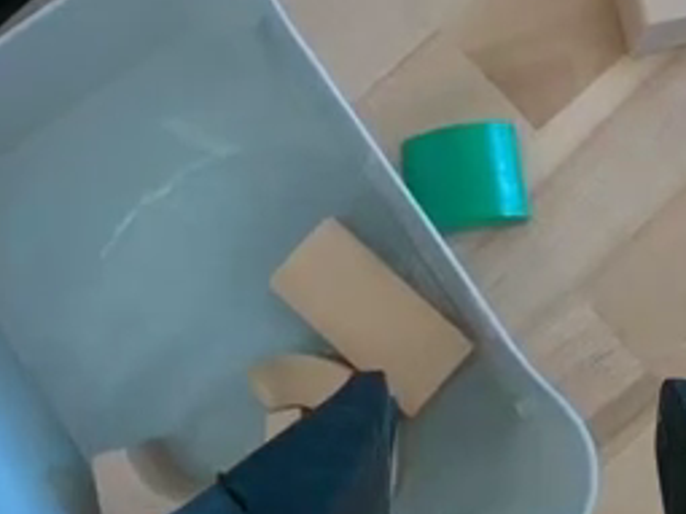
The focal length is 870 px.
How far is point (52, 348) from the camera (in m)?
0.28
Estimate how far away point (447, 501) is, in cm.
27.2
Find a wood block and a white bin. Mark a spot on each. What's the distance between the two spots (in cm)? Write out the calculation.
Wood block: pixel (343, 289), depth ≈ 26.4 cm
White bin: pixel (20, 222), depth ≈ 28.1 cm
Difference across the image ≈ 10.9 cm
Depth difference = 28.1 - 26.4 = 1.7 cm
Distance = √(difference across the image² + depth difference²) = √(10.9² + 1.7²) = 11.0 cm
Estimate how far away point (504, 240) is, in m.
0.28
